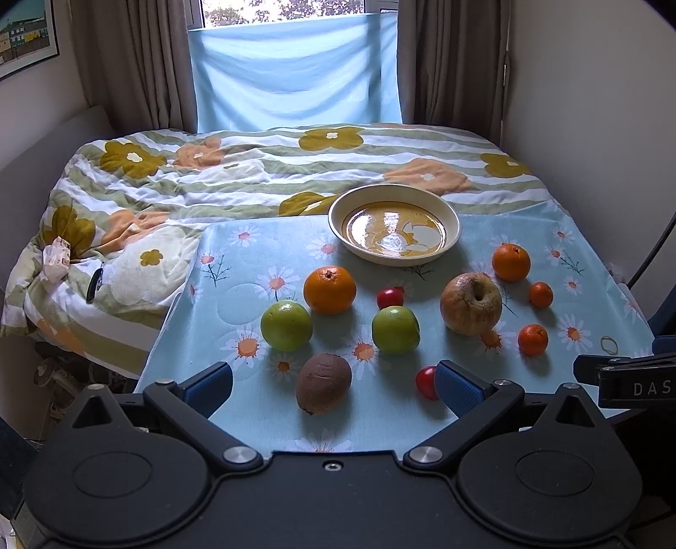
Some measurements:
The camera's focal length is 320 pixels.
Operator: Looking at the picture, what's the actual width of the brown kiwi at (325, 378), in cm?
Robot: approx. 4.9 cm
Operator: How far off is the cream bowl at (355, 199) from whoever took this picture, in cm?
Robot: approx. 51.6 cm
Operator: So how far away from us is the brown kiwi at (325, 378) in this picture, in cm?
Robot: approx. 28.7 cm
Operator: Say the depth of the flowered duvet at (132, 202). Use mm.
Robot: approx. 964 mm
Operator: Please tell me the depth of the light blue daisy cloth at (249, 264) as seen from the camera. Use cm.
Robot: approx. 45.5 cm
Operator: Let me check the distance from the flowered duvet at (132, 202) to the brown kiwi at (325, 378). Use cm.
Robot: approx. 108.2 cm
